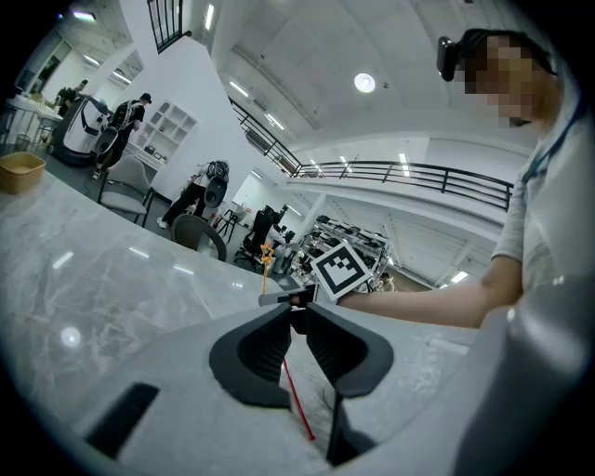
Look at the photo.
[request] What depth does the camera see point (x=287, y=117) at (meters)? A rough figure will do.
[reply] About 5.92 m from the camera.
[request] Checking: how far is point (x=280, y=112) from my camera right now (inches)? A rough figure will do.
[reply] Maybe 229 in.
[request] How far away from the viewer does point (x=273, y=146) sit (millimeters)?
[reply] Roughly 5096 mm from the viewpoint.
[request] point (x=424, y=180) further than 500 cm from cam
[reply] no
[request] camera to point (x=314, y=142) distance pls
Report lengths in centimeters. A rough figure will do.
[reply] It's roughly 607 cm from the lens.
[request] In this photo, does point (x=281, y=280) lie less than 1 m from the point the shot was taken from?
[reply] no
